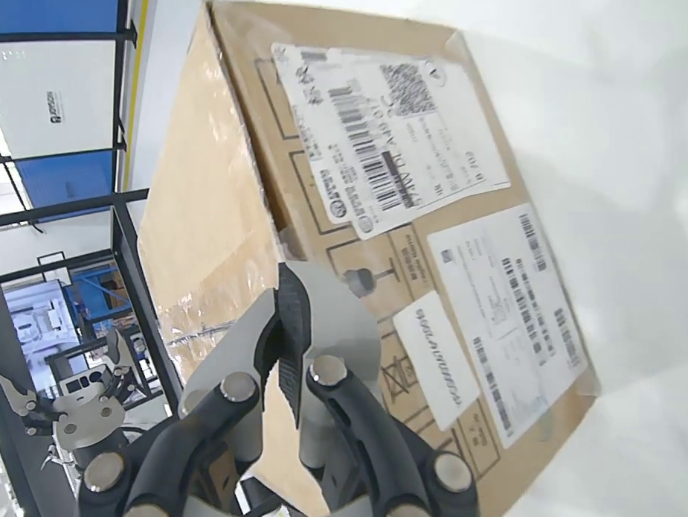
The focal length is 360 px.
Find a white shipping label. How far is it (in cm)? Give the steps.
Position in the image: (426, 331)
Opposite edges: (413, 303), (461, 413)
Apparent span = √((461 − 413)² + (413 − 303)²) = 120 px
Actual span ≈ 5.1 cm
Distance = focal length × actual span ÷ apparent span = 360 × 5.1 ÷ 120 = 15.3 cm
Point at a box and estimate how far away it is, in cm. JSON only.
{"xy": [380, 110], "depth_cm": 16.0}
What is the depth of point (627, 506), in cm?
21.0
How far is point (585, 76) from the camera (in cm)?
16.6
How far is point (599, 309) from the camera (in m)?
0.20
